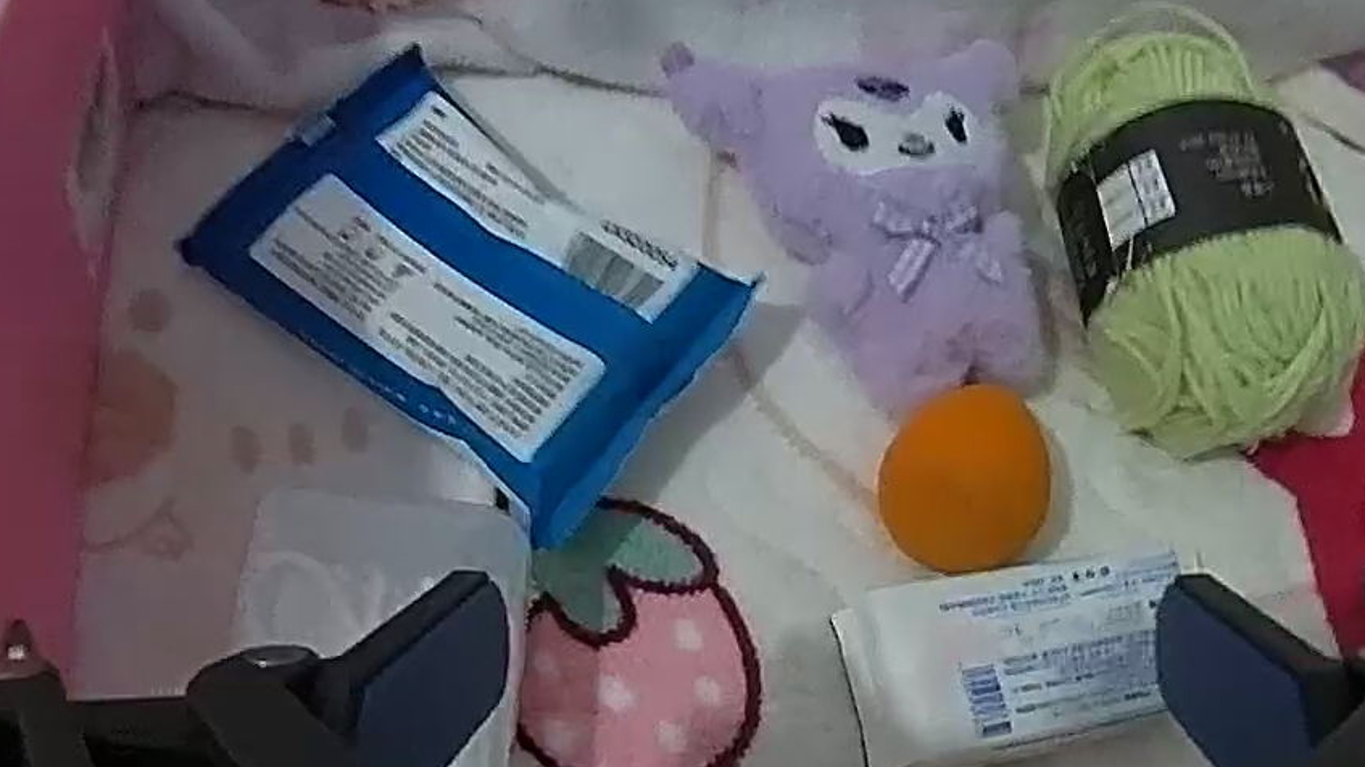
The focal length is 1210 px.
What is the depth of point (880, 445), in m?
0.302
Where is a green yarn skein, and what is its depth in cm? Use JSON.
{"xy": [1232, 337], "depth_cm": 28.8}
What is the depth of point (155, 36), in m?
0.278
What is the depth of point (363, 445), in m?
0.266
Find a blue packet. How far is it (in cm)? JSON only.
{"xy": [534, 329], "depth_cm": 26.6}
